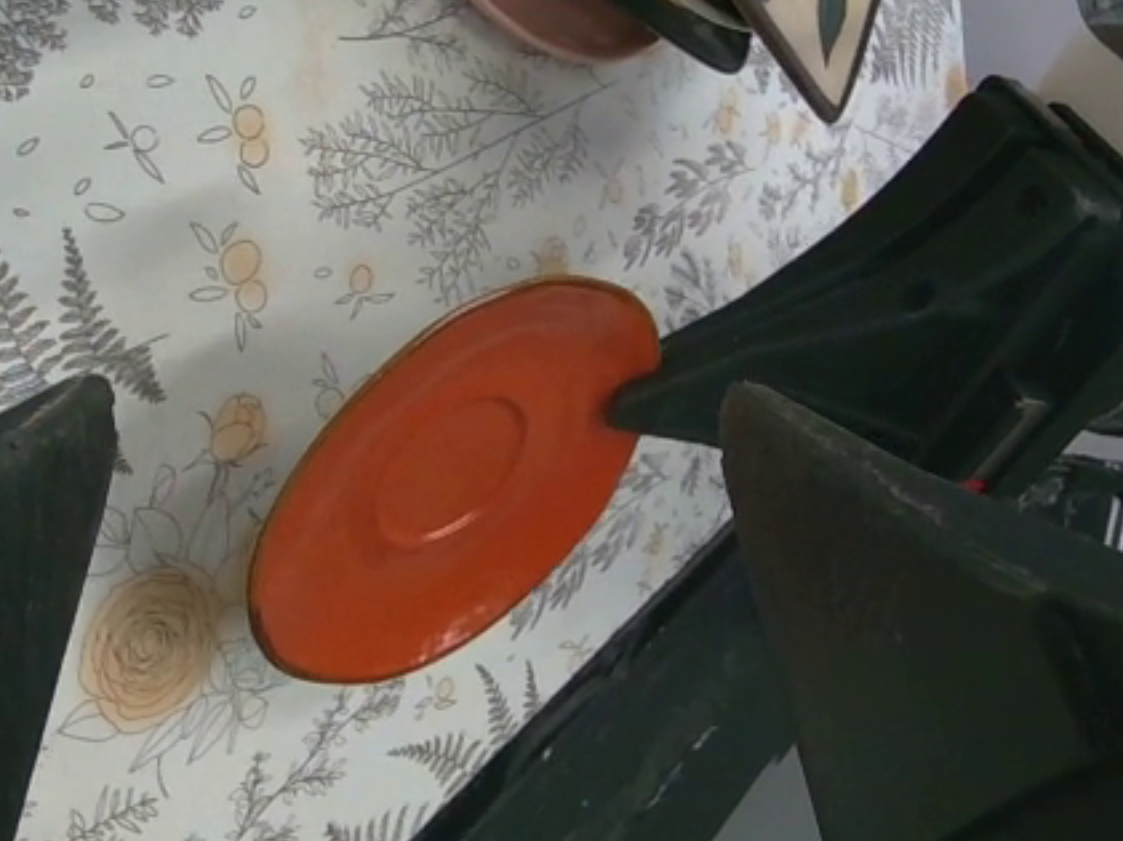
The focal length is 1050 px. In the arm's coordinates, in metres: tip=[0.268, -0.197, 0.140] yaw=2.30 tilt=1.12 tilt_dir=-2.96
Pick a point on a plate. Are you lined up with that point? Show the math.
Plate: at (473, 460)
Going straight down, the gripper lands at: (16, 355)
Gap right in the image ≈ 0.091 m
Gap up in the image ≈ -0.027 m
Image right, in the arm's axes = (cos(yaw), sin(yaw)) = (cos(2.30), sin(2.30)) = (-0.666, 0.746)
Image up, in the arm's axes = (-sin(yaw), cos(yaw)) = (-0.746, -0.666)
Move = gap right × image right + gap up × image up = 0.091 × (-0.666, 0.746) + (-0.027) × (-0.746, -0.666) = (-0.040, 0.086) m
New position = tip + move = (0.268, -0.197) + (-0.040, 0.086) = (0.228, -0.111) m
Length of the move = √((-0.040)² + 0.086²) = 0.095 m
Lined up (within 0.02 m)? 0.095 ≥ 0.02, so no
